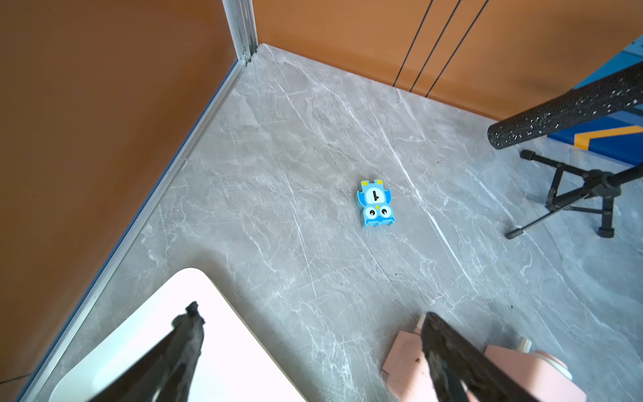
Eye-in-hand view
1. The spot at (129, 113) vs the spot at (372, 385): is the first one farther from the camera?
yes
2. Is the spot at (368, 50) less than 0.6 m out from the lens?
yes
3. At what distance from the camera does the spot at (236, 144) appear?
Its depth is about 0.395 m.
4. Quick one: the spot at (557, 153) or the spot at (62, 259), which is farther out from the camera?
The spot at (557, 153) is further.
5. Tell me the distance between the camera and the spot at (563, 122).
I'd say 0.283 m.
